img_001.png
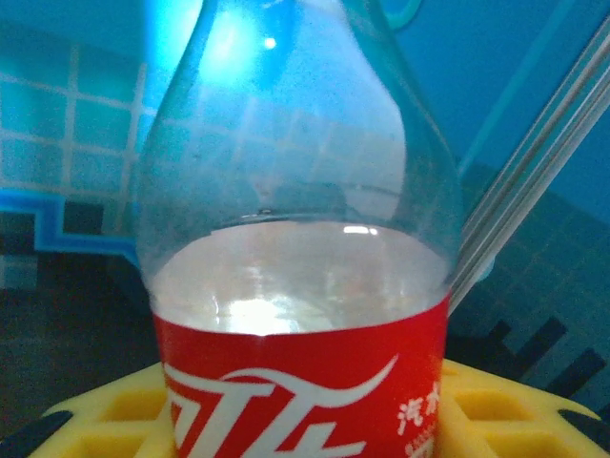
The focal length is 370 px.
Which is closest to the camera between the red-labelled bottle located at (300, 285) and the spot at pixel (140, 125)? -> The red-labelled bottle located at (300, 285).
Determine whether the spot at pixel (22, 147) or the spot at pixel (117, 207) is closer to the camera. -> The spot at pixel (22, 147).
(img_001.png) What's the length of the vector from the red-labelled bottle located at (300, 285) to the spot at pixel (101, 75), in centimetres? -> 24.2 cm.
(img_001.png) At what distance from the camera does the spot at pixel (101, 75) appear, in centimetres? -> 23.1 cm.
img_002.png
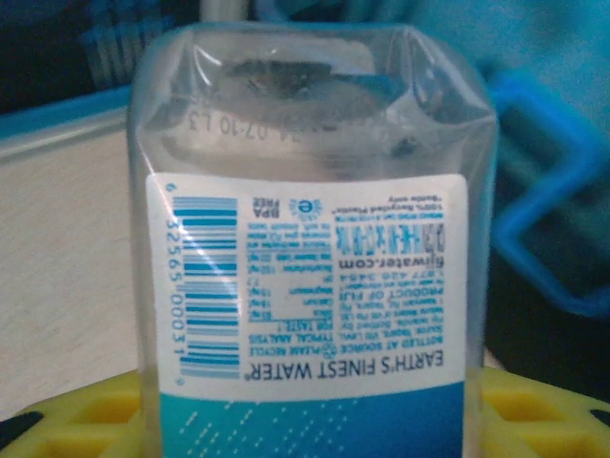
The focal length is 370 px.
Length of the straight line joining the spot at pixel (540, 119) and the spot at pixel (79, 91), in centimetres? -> 64.0 cm.
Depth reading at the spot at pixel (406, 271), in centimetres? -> 5.9 cm.
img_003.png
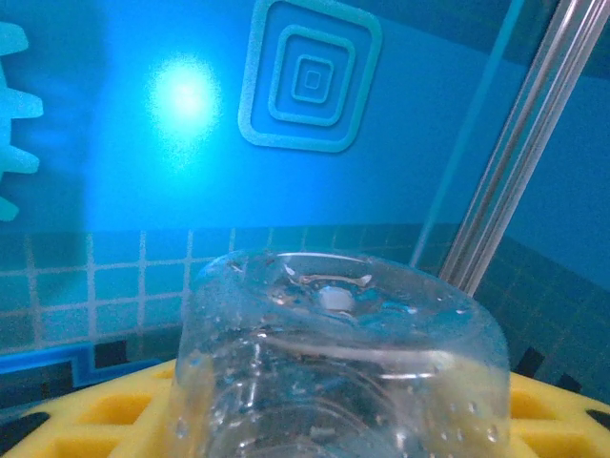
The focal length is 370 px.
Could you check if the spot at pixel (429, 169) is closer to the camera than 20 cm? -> No.
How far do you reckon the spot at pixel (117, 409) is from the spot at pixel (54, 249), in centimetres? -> 24.6 cm.
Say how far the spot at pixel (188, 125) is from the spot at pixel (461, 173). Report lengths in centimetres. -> 31.6 cm.
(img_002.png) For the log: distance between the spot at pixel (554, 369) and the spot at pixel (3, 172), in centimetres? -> 74.5 cm.
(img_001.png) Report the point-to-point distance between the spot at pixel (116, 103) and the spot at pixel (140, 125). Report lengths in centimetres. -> 2.0 cm.
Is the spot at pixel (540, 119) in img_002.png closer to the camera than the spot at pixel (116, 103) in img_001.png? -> No.
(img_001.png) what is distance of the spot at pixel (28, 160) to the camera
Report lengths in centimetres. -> 24.4 cm.
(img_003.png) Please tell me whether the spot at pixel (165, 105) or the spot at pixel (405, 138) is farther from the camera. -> The spot at pixel (405, 138).
